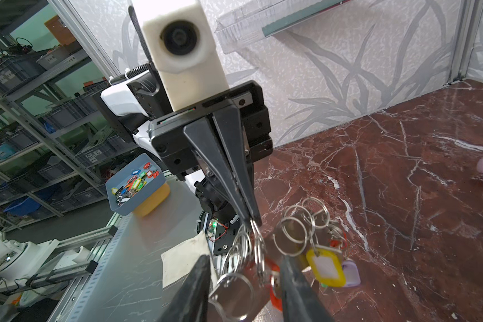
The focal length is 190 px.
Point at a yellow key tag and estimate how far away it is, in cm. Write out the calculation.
Pixel: (319, 263)
Opposite edges: (313, 273), (339, 261)
Size in pixels = √((339 − 313)² + (273 − 261)²) = 29 px
Actual size ≈ 1.7 cm
Distance = focal length × actual size ÷ size in pixels = 190 × 1.7 ÷ 29 = 11.1 cm
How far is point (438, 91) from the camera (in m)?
0.57
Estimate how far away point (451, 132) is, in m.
0.45
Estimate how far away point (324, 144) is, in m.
0.60
